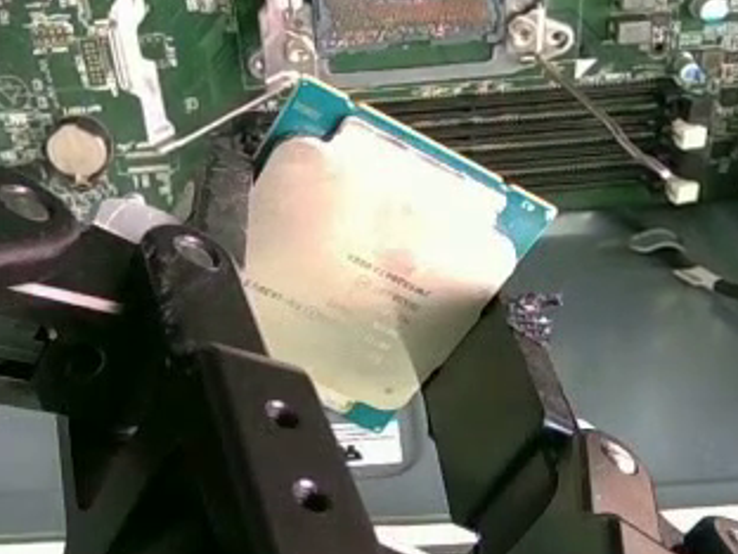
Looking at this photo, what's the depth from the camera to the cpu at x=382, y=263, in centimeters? 14.6
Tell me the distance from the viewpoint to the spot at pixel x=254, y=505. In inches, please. 2.9
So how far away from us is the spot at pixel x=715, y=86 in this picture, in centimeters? 31.6
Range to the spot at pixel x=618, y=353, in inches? 11.1
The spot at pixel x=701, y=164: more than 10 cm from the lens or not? yep
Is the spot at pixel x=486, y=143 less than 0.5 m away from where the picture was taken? yep
